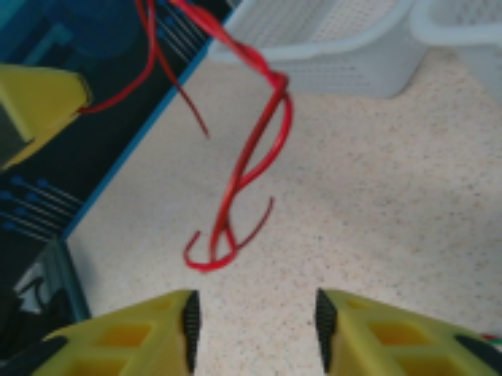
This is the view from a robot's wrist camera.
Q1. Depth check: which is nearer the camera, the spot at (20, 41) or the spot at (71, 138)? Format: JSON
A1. {"estimate": "spot at (20, 41)"}

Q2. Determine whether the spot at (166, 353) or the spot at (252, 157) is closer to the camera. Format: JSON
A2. {"estimate": "spot at (166, 353)"}

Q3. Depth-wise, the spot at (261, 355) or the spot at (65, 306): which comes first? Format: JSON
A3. {"estimate": "spot at (261, 355)"}

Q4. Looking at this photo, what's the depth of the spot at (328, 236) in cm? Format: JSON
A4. {"estimate_cm": 27.6}

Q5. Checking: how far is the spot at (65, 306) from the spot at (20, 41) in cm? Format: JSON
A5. {"estimate_cm": 49.2}

